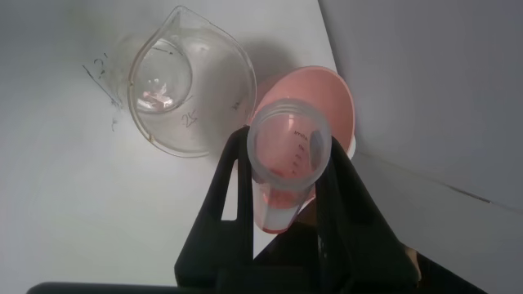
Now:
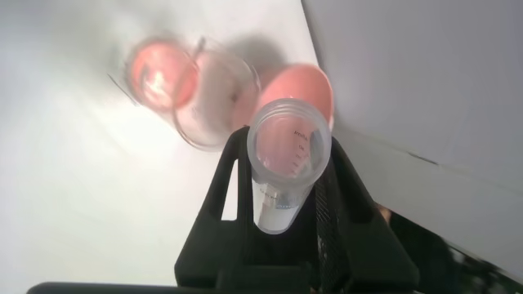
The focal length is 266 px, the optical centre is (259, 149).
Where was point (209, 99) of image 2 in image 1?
[206, 105]
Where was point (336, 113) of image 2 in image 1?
[358, 136]
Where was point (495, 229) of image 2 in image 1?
out of view
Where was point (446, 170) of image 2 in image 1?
[502, 209]
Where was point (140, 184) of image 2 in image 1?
[116, 199]
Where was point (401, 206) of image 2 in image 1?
[440, 252]
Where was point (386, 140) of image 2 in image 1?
[421, 168]
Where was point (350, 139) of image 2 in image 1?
[377, 167]
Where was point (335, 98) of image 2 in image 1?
[358, 118]
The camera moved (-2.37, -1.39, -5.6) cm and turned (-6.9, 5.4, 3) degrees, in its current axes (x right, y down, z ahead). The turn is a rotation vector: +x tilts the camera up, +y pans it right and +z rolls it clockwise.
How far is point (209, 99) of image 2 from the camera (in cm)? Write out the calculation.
In image 1: (206, 105)
Lens distortion: small
With the camera's turn undone = (206, 105) rotated by (6.9, -5.4, -3) degrees = (174, 73)
Parallax in x = 174 - 209 = -35 px
Pixels from centre = 174 - 259 = -85 px
Depth = (focal length · move right - pixels from centre · move ahead) / parallax = (266 · (-2.37) - (-85) · (-5.6)) / (-35) = (-630.42 - 476) / (-35) = -1106.42 / (-35) = 31.6 cm
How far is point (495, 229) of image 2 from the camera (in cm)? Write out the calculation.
In image 1: out of view, so can't triangulate
Depth ≈ 42.8 cm
